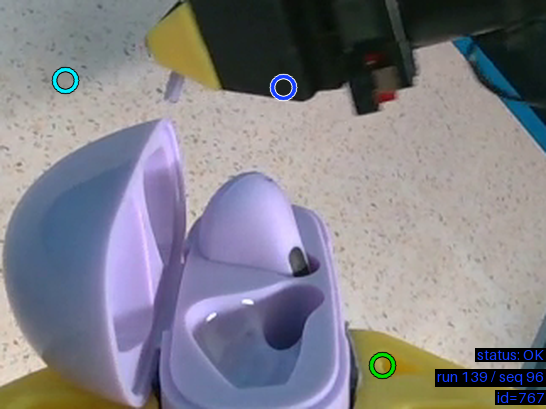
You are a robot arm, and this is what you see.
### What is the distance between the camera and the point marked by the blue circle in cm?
23.3

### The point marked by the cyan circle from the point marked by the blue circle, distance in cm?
17.5

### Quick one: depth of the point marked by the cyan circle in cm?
35.8

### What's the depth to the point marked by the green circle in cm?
8.2

